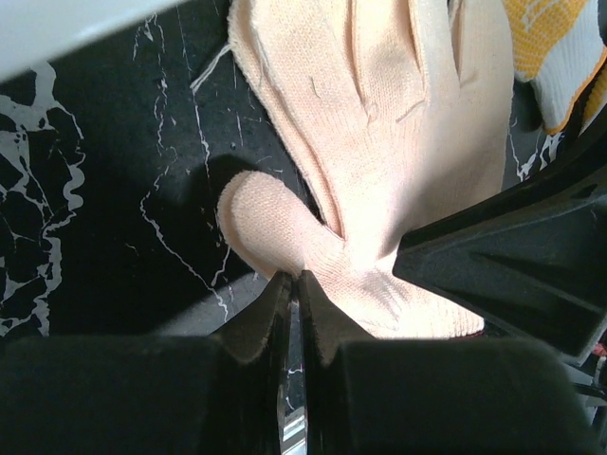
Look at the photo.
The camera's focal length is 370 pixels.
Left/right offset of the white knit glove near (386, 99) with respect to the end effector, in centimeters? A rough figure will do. My estimate is 4 cm right.
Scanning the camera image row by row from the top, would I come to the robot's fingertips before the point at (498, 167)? No.
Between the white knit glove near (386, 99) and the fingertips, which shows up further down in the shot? The fingertips are further down in the shot.
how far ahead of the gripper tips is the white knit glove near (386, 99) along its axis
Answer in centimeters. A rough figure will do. 6 cm along the approach axis.
